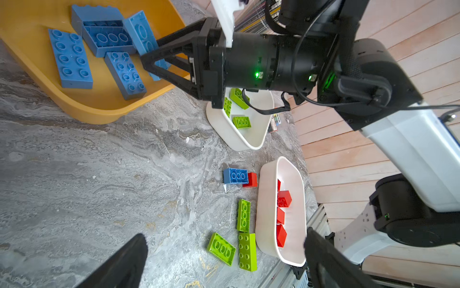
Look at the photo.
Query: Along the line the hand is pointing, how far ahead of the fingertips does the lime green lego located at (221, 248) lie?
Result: 13.4 cm.
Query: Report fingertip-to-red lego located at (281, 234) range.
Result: 39.3 cm.
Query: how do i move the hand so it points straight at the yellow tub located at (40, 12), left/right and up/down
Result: Left by 22.7 cm, up by 14.0 cm.
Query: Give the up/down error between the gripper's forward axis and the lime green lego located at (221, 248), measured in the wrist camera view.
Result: Down by 21.0 cm.
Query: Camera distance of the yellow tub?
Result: 20.2 cm.
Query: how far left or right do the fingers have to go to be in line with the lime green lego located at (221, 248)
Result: Left by 0.5 cm.
